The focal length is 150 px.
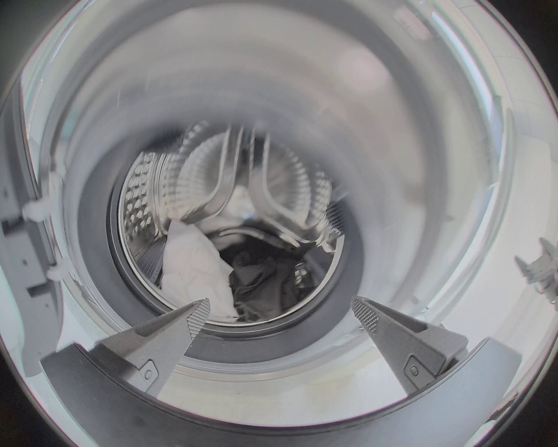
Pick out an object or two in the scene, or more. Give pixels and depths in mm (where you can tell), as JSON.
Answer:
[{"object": "dark garment", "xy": [264, 286]}, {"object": "drum", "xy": [174, 192], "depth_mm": 335}, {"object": "white cloth", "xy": [194, 270], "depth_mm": 296}]

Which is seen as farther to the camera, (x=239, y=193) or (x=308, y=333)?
(x=239, y=193)

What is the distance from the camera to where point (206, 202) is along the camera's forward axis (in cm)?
35.0

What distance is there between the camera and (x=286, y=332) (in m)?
0.203

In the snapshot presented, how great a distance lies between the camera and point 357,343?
7.33 inches

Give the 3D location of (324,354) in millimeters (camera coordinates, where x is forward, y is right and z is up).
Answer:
(184, 70, -208)

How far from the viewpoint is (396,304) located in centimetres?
15.7

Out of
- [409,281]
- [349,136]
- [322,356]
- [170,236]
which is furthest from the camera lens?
[170,236]

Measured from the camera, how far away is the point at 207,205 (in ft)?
1.156

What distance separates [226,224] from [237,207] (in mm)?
51

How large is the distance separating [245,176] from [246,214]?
90mm

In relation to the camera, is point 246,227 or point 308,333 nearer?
point 308,333

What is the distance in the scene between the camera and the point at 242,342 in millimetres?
213

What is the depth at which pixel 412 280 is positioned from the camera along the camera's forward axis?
0.140 meters

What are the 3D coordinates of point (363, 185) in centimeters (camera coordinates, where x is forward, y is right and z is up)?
(8.6, 5.3, 2.3)

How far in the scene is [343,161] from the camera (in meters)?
0.078

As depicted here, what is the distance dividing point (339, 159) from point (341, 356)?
0.305 meters

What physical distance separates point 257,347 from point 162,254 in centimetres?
28.9
